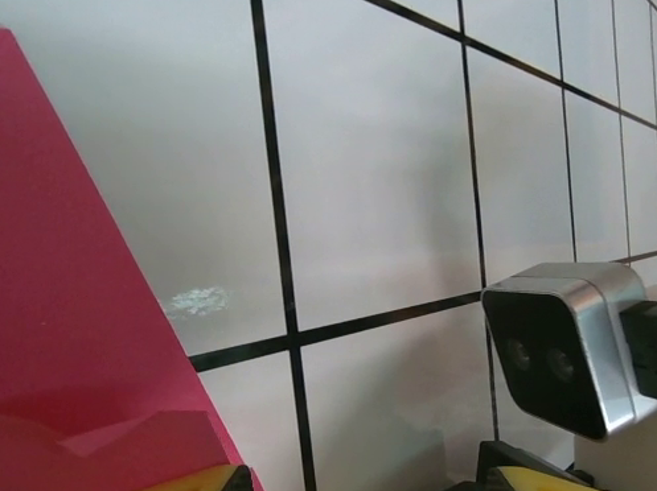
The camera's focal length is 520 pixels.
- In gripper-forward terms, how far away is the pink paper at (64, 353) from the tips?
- 0.5cm
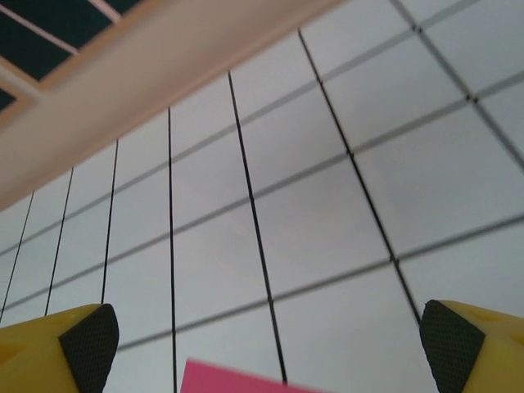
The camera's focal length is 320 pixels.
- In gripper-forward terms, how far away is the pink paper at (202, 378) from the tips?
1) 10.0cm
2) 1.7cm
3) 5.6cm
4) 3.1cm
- 1)
